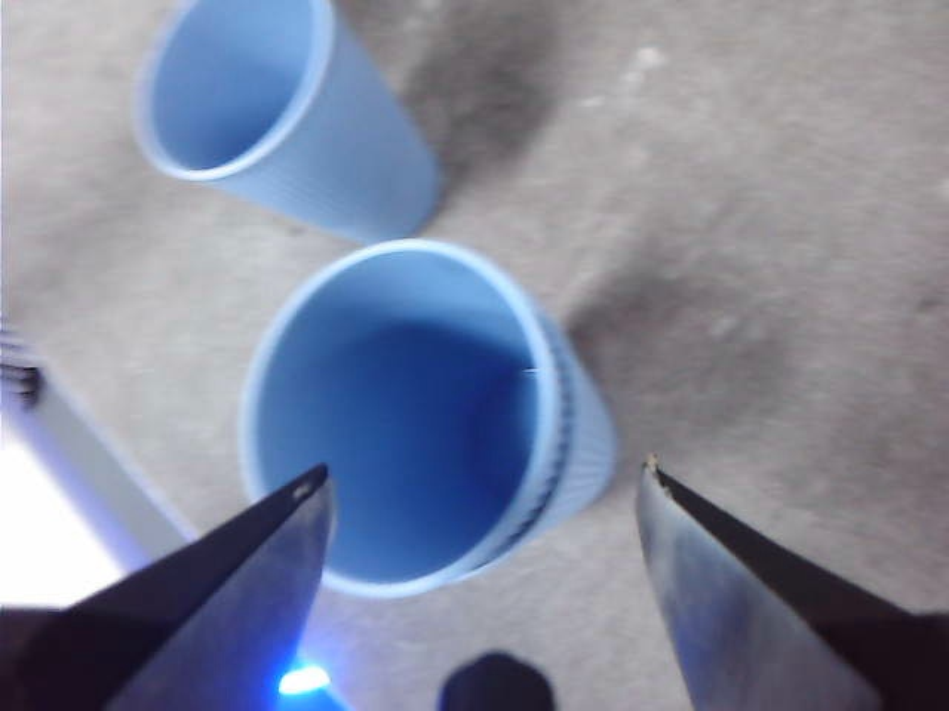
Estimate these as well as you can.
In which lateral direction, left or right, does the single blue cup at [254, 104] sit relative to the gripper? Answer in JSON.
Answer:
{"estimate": "left"}
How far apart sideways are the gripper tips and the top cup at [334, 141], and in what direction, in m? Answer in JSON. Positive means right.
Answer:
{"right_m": -0.053}
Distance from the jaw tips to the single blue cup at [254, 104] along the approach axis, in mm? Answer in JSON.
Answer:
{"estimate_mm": 185}
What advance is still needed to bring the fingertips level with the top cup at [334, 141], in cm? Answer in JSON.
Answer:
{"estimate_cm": 13.1}
